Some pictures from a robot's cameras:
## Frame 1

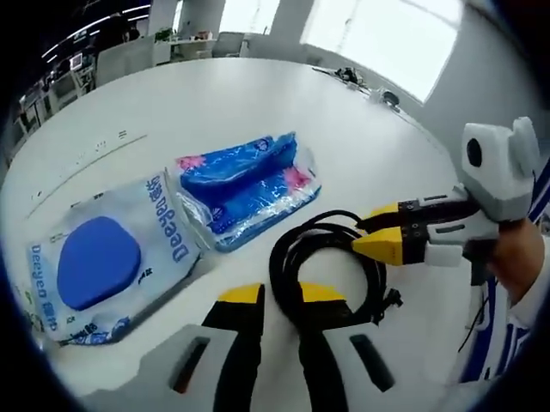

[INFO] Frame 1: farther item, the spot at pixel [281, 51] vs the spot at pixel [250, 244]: spot at pixel [281, 51]
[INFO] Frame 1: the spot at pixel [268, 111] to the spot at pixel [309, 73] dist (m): 0.657
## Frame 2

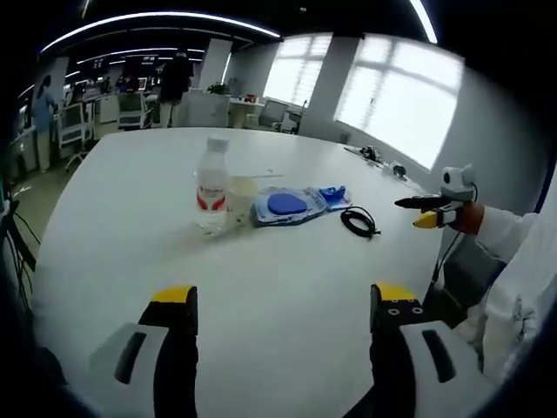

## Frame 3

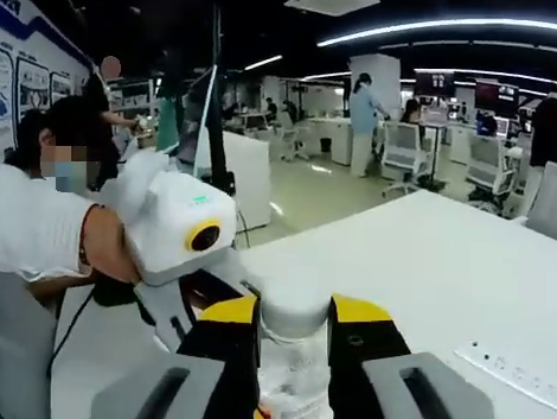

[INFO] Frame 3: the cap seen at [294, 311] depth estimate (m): 0.103
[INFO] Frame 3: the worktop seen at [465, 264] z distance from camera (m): 0.439
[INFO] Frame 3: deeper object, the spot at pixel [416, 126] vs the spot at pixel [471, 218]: spot at pixel [416, 126]
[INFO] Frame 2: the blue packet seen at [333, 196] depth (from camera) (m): 0.556
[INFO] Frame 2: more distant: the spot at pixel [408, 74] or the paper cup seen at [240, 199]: spot at pixel [408, 74]
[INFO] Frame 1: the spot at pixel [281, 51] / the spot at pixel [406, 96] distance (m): 1.316
